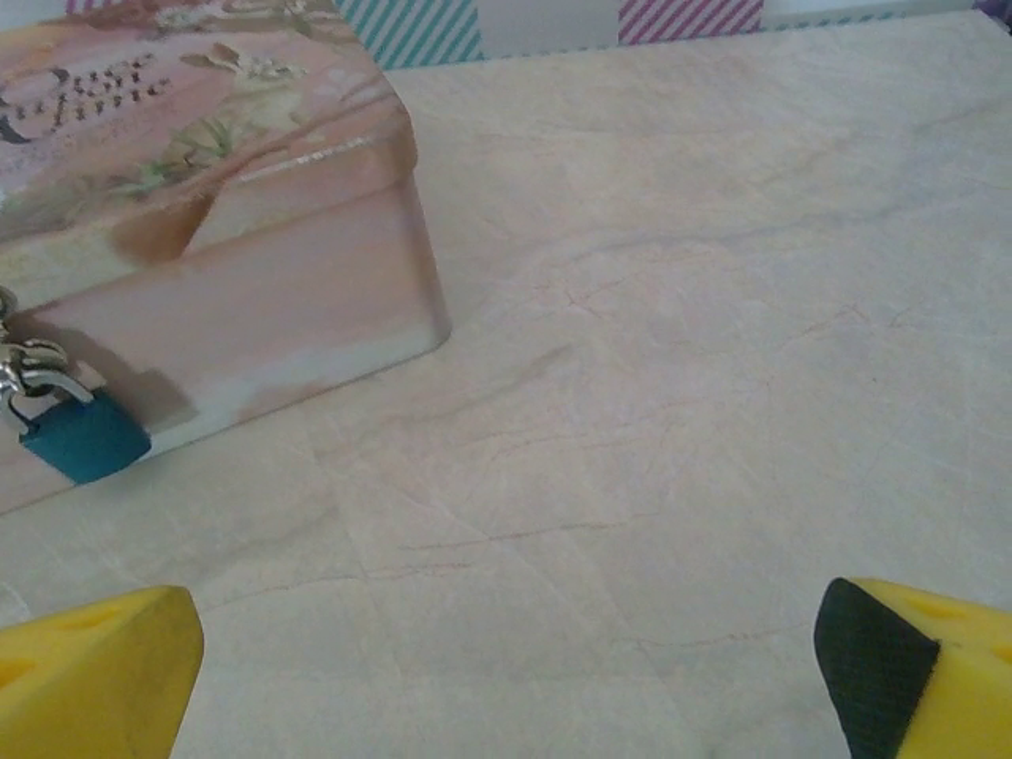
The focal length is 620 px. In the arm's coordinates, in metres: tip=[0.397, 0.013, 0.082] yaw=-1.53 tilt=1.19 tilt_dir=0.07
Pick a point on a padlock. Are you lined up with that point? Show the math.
Padlock: pixel (78, 435)
Where the gripper would land if it went straight down: (537, 729)
Error right in the image ≈ -0.127 m
Error up in the image ≈ 0.071 m
Image right, in the arm's axes = (cos(yaw), sin(yaw)) = (cos(-1.53), sin(-1.53)) = (0.041, -0.999)
Image up, in the arm's axes = (-sin(yaw), cos(yaw)) = (0.999, 0.041)
Move = error right * image right + error up * image up = -0.127 * (0.041, -0.999) + 0.071 * (0.999, 0.041) = (0.066, 0.130) m
Goal = tip + move = (0.397, 0.013) + (0.066, 0.130) = (0.463, 0.143) m
Distance to move = sqrt(0.066^2 + 0.130^2) = 0.146 m
Lined up (within 0.02 m)? 0.146 >= 0.02, so no
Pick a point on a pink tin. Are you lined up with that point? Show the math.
Pink tin: pixel (237, 239)
Where the gripper would land if it went straight down: (537, 729)
Error right in the image ≈ -0.072 m
Error up in the image ≈ 0.104 m
Image right, in the arm's axes = (cos(yaw), sin(yaw)) = (cos(-1.53), sin(-1.53)) = (0.041, -0.999)
Image up, in the arm's axes = (-sin(yaw), cos(yaw)) = (0.999, 0.041)
Move = error right * image right + error up * image up = -0.072 * (0.041, -0.999) + 0.104 * (0.999, 0.041) = (0.101, 0.076) m
Goal = tip + move = (0.397, 0.013) + (0.101, 0.076) = (0.498, 0.089) m
Distance to move = sqrt(0.101^2 + 0.076^2) = 0.126 m
Lined up (within 0.02 m)? 0.126 >= 0.02, so no
